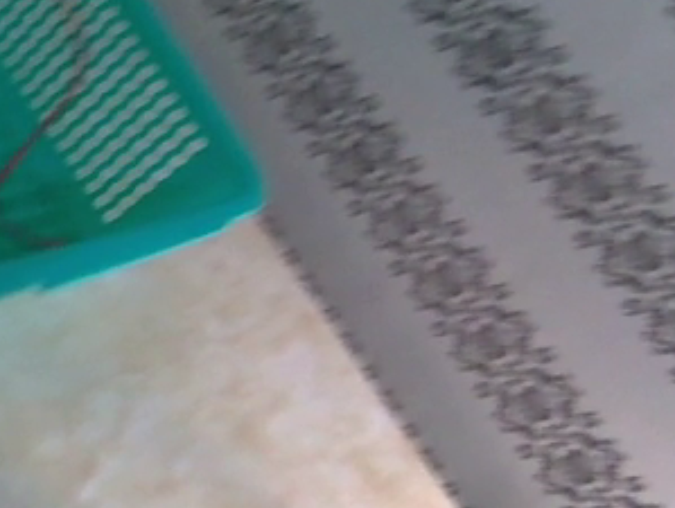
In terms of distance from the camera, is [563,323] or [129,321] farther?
[563,323]

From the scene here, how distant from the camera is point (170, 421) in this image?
49.8 cm

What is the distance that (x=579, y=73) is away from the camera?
65.3 cm

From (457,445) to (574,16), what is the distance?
0.344 m

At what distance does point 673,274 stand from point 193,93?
36.5cm

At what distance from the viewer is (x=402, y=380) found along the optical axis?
0.754 m

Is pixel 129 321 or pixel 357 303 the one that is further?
pixel 357 303

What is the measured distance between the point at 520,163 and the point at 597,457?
0.234 metres

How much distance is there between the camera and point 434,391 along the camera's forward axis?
74.6 centimetres

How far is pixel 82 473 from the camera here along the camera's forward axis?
0.429m

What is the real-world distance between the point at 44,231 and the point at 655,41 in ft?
1.379

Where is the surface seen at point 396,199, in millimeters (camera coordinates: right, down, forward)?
(45, -42, 726)

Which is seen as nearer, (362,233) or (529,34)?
(529,34)

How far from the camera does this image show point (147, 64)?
0.515m

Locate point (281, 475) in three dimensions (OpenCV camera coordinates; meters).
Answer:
(-0.035, 0.138, 0.545)

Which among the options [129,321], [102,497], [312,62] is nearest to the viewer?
[102,497]

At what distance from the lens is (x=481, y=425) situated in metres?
0.735

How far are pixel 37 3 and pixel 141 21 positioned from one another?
0.236 feet

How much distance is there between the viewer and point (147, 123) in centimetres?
51.8

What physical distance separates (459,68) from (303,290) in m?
0.201

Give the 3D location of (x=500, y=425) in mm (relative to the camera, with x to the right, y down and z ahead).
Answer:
(129, 139, 729)

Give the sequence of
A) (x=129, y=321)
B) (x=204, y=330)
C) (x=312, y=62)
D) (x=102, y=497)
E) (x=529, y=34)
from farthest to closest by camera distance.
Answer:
(x=312, y=62)
(x=529, y=34)
(x=204, y=330)
(x=129, y=321)
(x=102, y=497)

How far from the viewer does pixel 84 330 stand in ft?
1.590
